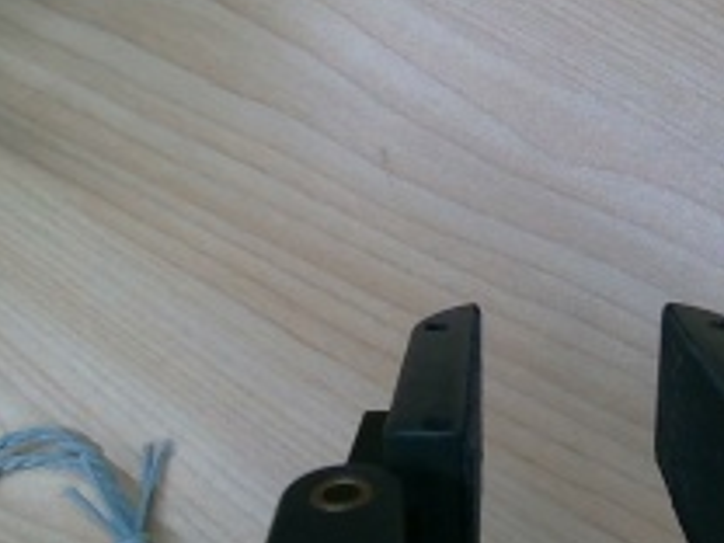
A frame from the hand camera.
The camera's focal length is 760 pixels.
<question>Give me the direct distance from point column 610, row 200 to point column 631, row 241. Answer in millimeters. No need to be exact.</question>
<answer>11 millimetres</answer>
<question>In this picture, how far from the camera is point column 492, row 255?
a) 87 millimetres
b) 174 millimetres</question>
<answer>b) 174 millimetres</answer>
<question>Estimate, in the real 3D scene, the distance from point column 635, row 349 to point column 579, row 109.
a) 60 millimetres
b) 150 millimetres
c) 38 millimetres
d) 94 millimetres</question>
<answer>a) 60 millimetres</answer>
